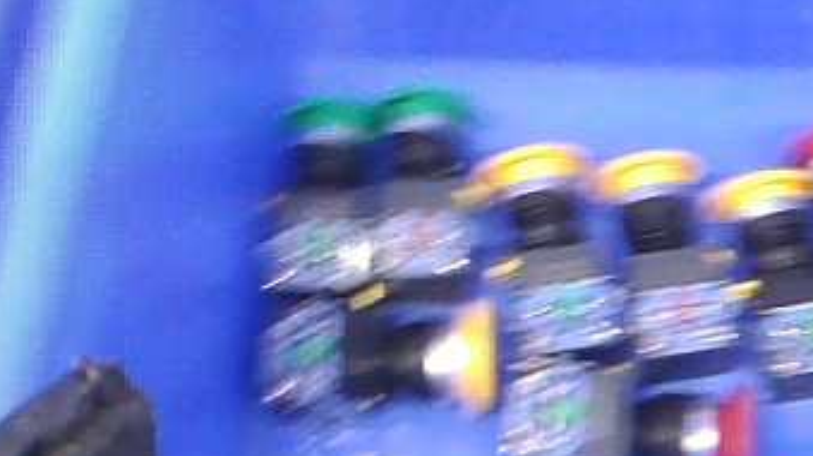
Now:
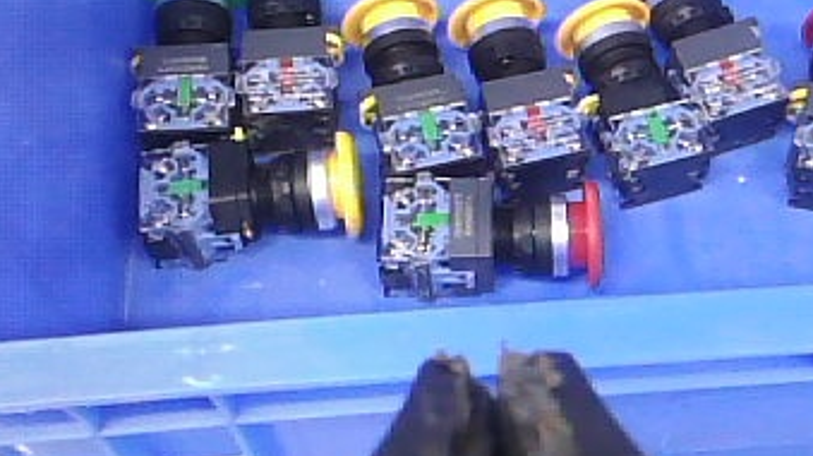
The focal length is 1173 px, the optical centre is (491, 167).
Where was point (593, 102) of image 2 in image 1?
[753, 287]
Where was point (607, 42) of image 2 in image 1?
[774, 218]
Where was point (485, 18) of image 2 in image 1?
[638, 180]
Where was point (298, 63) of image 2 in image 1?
[438, 217]
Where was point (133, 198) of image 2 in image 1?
[259, 353]
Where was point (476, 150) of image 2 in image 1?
[621, 330]
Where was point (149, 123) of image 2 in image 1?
[276, 278]
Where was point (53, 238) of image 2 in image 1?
[176, 428]
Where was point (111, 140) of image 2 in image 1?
[242, 294]
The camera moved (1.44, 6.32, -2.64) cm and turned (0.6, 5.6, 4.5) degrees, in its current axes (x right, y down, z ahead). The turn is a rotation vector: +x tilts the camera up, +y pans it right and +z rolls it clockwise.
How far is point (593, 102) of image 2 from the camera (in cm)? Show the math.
Same point in image 1: (753, 287)
Lens distortion: small
Without the rotation = (753, 287) rotated by (-0.6, -5.6, -4.5) degrees = (644, 281)
Shift in y = 281 - 102 = 179 px
Pixels from centre = 281 - 167 = 114 px
Depth = (focal length · move down - pixels from centre · move ahead) / shift = (1173 · 6.32 - 114 · (-2.64)) / 179 = (7413.36 - (-300.96)) / 179 = 7714.32 / 179 = 43.1 cm
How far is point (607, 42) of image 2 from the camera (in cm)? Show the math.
Same point in image 1: (774, 218)
Lens distortion: small
Without the rotation = (774, 218) rotated by (-0.6, -5.6, -4.5) degrees = (659, 212)
Shift in y = 212 - 42 = 170 px
Pixels from centre = 212 - 167 = 45 px
Depth = (focal length · move down - pixels from centre · move ahead) / shift = (1173 · 6.32 - 45 · (-2.64)) / 170 = (7413.36 - (-118.8)) / 170 = 7532.16 / 170 = 44.3 cm
